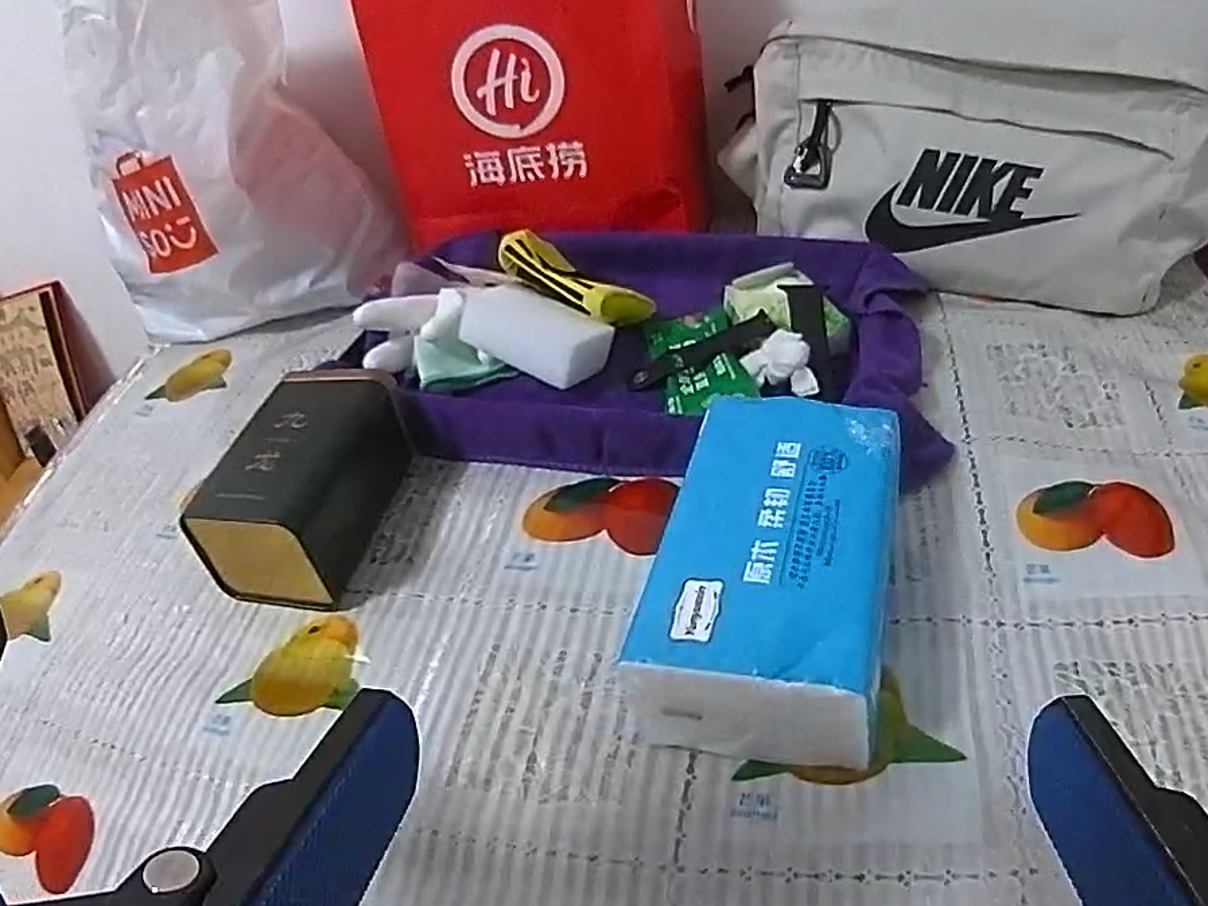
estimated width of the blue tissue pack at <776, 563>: 8.9 cm
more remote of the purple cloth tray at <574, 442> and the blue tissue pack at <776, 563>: the purple cloth tray
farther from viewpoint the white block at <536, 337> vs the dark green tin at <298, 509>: the white block
